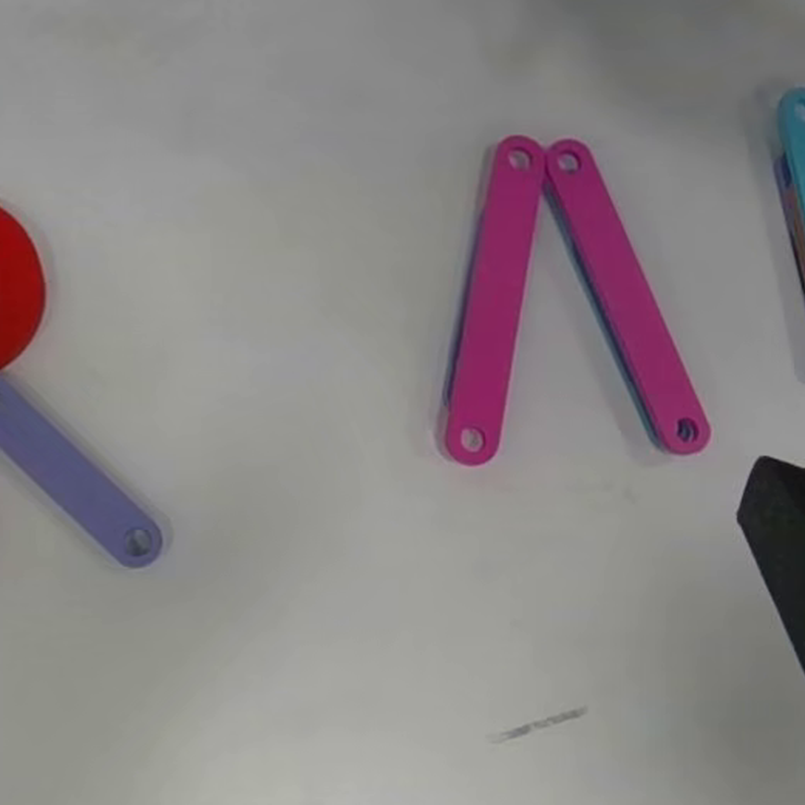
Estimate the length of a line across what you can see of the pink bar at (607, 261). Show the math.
Real span ~ 13.2 cm
Opposite edges: (556, 142), (691, 453)
Apparent span = sqrt((691 - 556)**2 + (453 - 142)**2) = 339 px
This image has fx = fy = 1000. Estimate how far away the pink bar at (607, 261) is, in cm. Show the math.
Depth = focal length * real span / apparent span = 1000 * 13.2 / 339 = 38.9 cm
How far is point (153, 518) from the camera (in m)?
0.350
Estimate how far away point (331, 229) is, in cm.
37.7
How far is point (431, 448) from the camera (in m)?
0.370
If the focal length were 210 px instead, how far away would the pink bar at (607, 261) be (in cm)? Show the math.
Depth = focal length * real span / apparent span = 210 * 13.2 / 339 = 8.2 cm
